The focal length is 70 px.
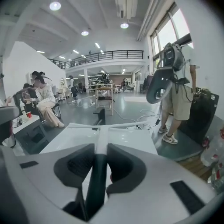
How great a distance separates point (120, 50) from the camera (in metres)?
3.856

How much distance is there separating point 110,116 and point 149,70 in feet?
13.235

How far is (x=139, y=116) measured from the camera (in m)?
1.634

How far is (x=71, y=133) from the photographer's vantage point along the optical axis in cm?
40.3

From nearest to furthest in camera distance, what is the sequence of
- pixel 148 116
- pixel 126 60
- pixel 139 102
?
pixel 148 116 < pixel 139 102 < pixel 126 60

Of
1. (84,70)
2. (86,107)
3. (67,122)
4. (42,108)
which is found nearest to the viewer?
(42,108)

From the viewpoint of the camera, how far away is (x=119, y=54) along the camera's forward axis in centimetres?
401.5

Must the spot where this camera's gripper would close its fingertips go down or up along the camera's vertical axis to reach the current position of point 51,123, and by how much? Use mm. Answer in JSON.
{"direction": "down", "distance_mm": 185}

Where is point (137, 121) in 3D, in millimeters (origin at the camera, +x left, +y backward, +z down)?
(-552, -1399, 210)

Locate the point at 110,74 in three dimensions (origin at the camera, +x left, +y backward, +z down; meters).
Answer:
(0.041, -5.454, -3.272)

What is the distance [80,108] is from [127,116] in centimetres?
161.9

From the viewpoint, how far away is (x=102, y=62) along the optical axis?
4287 millimetres

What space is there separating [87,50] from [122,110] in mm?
6107

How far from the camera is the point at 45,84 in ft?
2.915

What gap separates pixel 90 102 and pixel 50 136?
2.064 meters

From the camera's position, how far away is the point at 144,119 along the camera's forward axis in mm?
1497

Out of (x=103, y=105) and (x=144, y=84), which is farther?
(x=144, y=84)

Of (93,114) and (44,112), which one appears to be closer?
(44,112)

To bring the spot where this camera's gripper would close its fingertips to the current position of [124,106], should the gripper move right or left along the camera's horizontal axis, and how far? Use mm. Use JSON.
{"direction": "right", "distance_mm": 464}

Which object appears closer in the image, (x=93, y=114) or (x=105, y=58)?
(x=93, y=114)

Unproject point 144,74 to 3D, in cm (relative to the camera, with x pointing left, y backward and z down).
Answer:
(-234.1, -423.0, -260.5)

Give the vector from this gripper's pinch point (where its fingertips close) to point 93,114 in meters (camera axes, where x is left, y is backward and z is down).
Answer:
(0.470, -1.605, 0.024)

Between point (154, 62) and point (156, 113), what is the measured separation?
3531 millimetres

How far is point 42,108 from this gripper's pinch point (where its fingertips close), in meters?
1.344

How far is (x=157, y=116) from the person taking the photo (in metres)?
1.609

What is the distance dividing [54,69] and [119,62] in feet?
14.843

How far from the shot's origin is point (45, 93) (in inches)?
36.51
